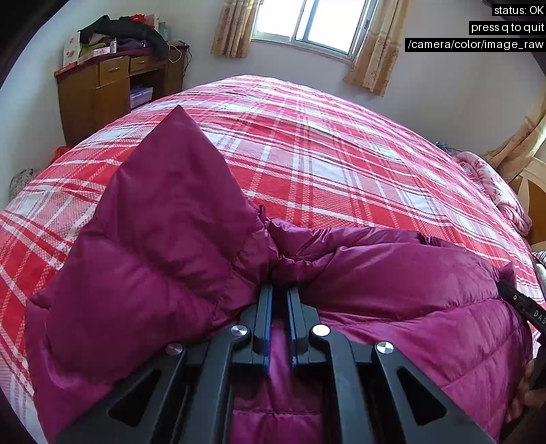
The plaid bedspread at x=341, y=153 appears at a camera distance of 0.305 metres.
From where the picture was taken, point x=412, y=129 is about 1.614 metres away.
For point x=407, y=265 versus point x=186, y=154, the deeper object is point x=407, y=265.
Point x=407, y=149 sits 0.516 metres from the camera.
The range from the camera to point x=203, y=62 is 1.491 metres.
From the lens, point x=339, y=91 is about 1.575 metres away.
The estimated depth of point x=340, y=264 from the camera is 0.122 metres.
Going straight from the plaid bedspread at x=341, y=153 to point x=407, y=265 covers 0.236 metres.
